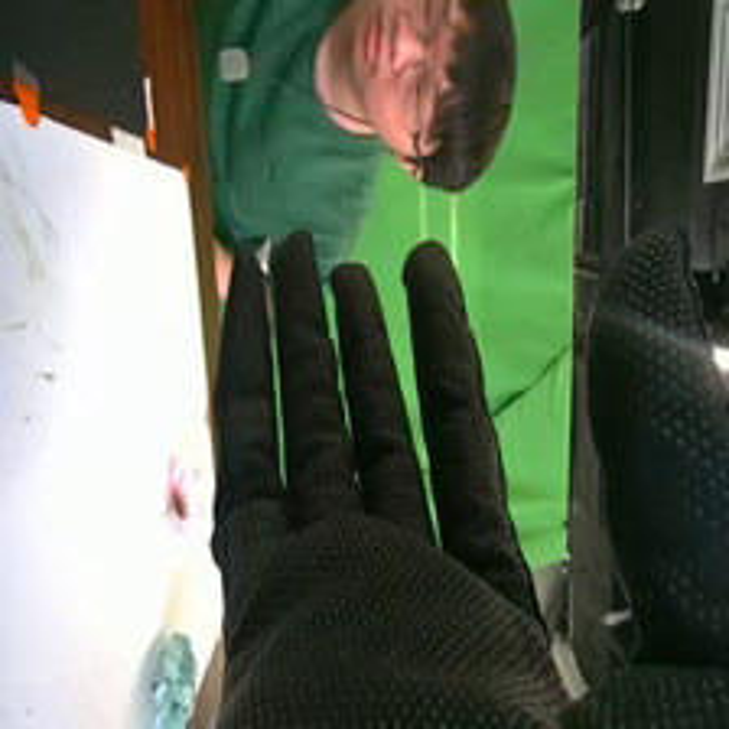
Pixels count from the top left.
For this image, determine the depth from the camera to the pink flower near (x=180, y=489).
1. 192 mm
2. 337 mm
2. 337 mm
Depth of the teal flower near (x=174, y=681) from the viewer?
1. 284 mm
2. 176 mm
1. 284 mm
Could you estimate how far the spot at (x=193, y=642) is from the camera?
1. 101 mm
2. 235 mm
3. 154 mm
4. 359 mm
4. 359 mm
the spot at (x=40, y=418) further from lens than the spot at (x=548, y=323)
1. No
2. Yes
1. No
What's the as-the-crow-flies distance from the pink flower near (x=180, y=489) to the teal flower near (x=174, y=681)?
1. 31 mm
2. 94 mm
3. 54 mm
2. 94 mm
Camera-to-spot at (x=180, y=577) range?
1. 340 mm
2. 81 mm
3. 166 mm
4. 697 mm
1. 340 mm
